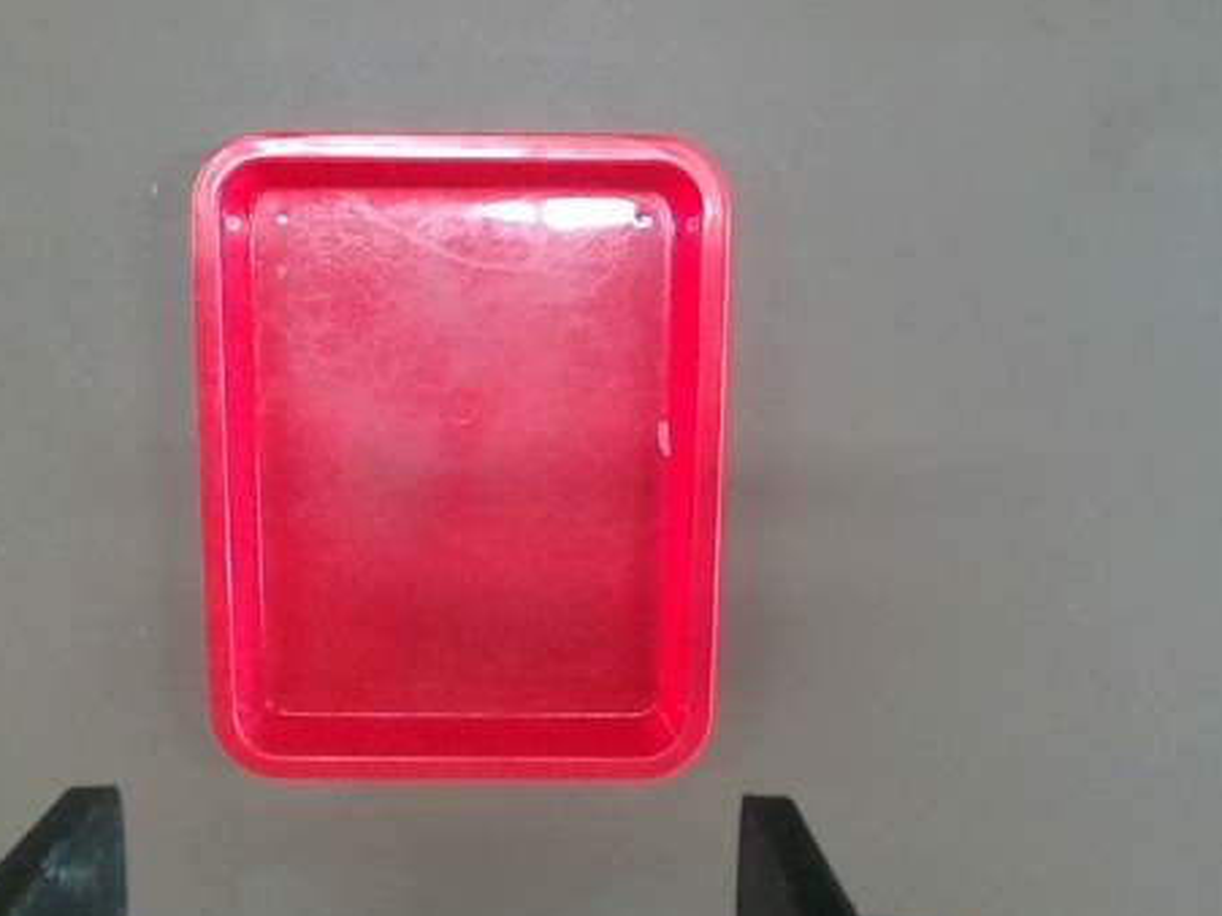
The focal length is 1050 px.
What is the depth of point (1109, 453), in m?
0.561
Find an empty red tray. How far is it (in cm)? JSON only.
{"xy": [456, 451], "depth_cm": 55.9}
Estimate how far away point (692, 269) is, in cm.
53.4
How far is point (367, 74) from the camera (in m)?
0.531
